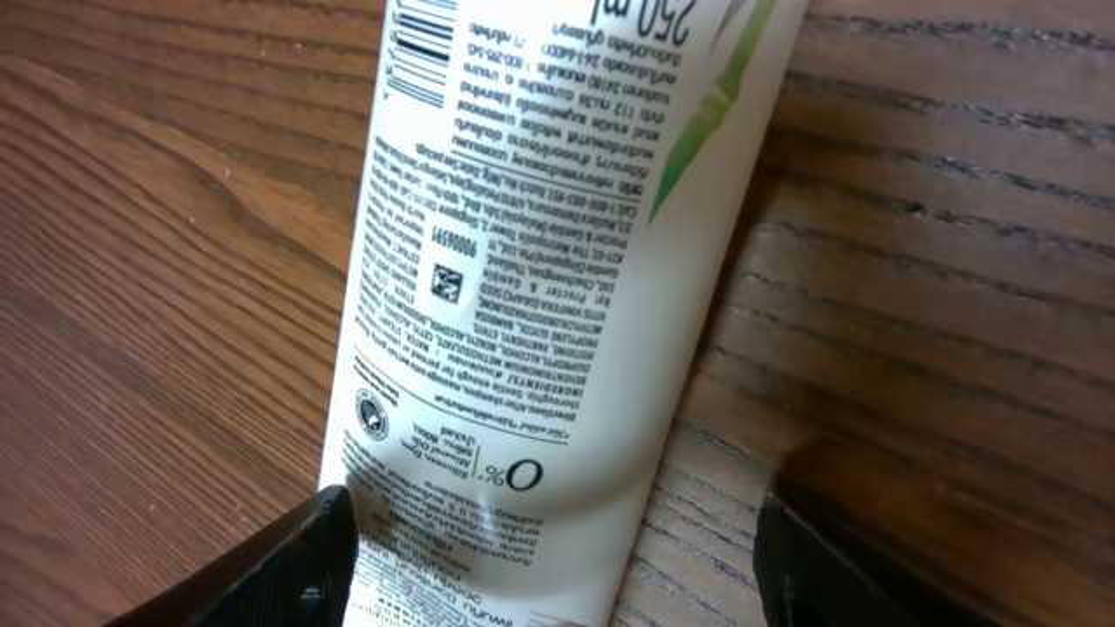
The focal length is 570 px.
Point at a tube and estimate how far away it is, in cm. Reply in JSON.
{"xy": [570, 119], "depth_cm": 6.1}
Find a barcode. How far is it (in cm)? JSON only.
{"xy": [427, 63], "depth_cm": 6.2}
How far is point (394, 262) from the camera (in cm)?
7.4
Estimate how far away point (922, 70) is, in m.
0.081
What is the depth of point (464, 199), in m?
0.066
